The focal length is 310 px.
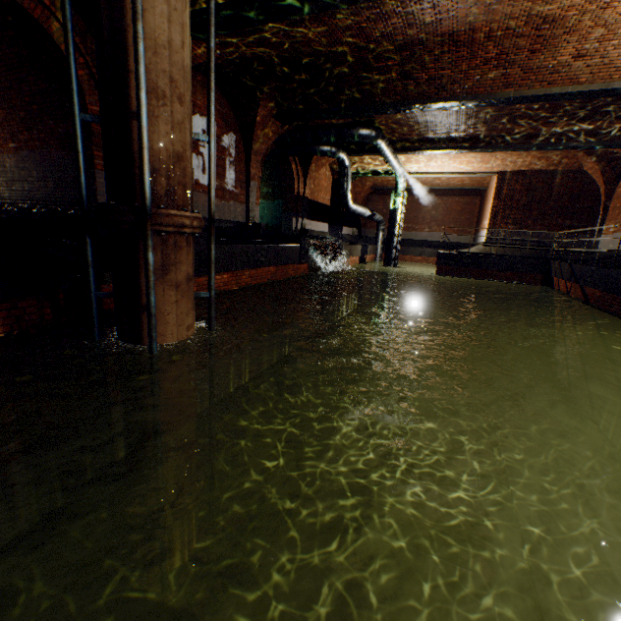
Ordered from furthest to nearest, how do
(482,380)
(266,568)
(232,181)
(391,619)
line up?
(482,380) > (232,181) > (266,568) > (391,619)

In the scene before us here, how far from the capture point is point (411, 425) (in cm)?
1012

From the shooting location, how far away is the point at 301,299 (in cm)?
1287

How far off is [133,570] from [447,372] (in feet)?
43.4

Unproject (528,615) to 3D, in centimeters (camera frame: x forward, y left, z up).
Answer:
(494, -340, -478)

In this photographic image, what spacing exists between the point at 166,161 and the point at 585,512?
9.89m

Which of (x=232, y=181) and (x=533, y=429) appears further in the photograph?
(x=232, y=181)

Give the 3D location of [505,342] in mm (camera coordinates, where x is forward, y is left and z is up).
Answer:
(16094, -9956, -1636)

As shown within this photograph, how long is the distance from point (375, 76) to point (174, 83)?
696 centimetres

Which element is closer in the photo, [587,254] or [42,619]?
[42,619]

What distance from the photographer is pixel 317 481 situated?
24.0 feet

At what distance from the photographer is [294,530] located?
622 centimetres

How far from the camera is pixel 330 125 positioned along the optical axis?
1228 centimetres

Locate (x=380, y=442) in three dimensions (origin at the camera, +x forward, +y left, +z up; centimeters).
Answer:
(919, -204, -386)

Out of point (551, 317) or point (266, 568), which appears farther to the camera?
point (551, 317)

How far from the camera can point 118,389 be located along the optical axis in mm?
6039

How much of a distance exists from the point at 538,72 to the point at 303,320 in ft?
33.9

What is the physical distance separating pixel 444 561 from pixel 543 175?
718 inches

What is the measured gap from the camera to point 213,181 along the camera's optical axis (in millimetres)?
4372

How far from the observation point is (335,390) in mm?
11510

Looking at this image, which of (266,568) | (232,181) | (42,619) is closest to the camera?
(42,619)

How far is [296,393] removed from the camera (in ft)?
35.1

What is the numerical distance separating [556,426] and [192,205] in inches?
454
